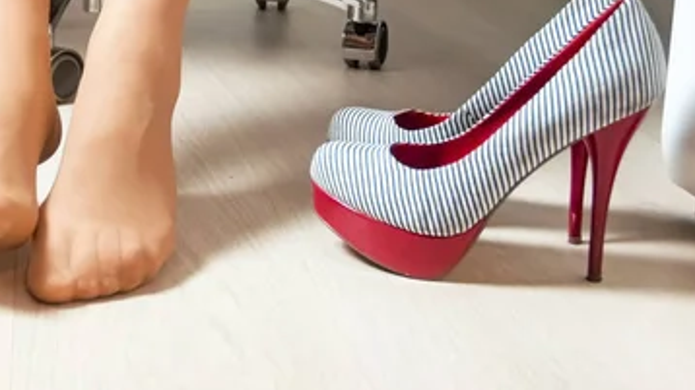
[request] Camera-to-high heel shoe at <497, 150> range?
[reply] Its depth is about 42.0 in.
[request] Estimate the distance from the camera to the point at <264, 292>.
[reply] Approximately 42.2 in.
[request] Distance of the point at <530, 200> from camera < 67 in?
[reply] yes
[request] So is the point at <264, 257> further from the camera than 30 in, would you say?
[reply] yes
[request] Please report the distance between the lens and the point at <22, 154>.
[reply] The point at <22, 154> sits about 42.9 in away.
[request] Let me check the distance from the high heel shoe at <497, 150> to the point at <264, 292>.
[reply] Straight line: 6.1 in.
